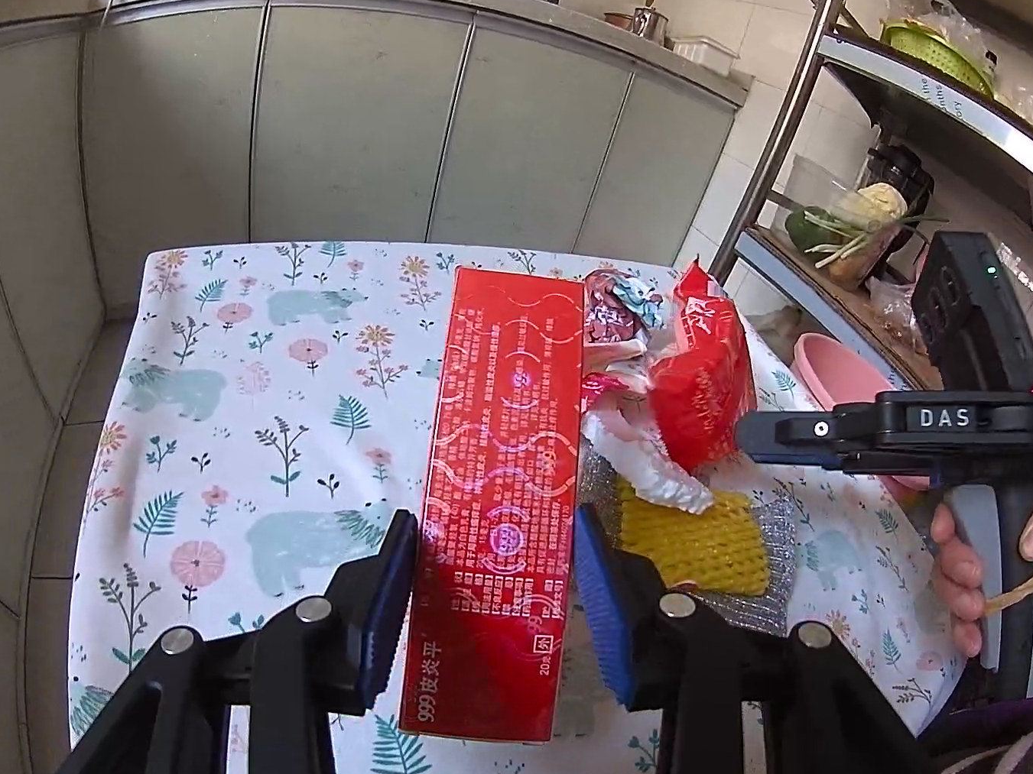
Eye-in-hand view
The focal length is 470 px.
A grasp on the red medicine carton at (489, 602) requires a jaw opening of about 39 millimetres.
